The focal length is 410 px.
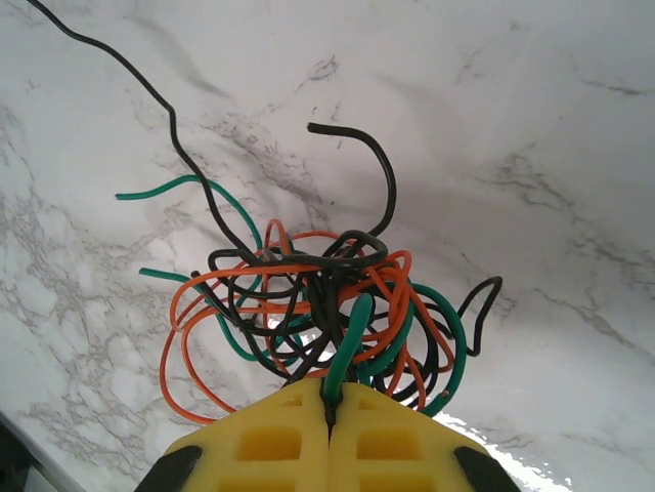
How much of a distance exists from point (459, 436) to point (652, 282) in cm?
10.3

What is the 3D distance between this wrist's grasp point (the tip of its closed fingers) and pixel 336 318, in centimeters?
2.6

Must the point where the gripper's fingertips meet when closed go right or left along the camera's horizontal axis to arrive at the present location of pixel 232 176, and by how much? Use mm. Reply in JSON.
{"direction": "left", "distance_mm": 45}

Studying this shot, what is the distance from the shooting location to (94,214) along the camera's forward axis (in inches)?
9.03

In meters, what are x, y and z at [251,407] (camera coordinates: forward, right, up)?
(0.078, -0.015, -0.031)

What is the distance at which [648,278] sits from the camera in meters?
0.13

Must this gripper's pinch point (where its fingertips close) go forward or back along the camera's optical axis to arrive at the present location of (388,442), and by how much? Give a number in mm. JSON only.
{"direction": "back", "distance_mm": 21}

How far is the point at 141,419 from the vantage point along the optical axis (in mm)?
223

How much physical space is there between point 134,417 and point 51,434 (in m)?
0.08

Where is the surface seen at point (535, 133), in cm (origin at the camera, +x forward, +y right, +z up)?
(13.8, 7.2, 4.0)

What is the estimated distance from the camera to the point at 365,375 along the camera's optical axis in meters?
0.11

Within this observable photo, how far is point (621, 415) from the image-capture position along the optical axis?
133 millimetres

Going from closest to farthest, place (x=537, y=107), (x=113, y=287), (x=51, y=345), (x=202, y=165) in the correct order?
(x=537, y=107) → (x=202, y=165) → (x=113, y=287) → (x=51, y=345)

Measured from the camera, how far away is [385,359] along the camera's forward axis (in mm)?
112

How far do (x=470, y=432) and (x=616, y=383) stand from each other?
5.2cm

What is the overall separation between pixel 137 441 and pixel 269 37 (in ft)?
0.73

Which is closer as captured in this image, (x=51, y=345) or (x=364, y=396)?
(x=364, y=396)

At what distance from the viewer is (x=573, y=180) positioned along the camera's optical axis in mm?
134

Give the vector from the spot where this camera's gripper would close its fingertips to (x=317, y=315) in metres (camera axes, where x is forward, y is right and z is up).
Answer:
(0.023, -0.003, 0.017)

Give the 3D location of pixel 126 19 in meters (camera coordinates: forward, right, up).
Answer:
(0.212, -0.107, 0.121)

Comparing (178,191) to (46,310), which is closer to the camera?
(178,191)

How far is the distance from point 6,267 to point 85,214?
87 millimetres

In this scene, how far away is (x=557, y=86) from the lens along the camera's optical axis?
13.5cm

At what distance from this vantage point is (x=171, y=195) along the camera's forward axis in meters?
0.20

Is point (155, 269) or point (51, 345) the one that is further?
point (51, 345)

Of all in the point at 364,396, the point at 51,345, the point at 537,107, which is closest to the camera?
the point at 364,396
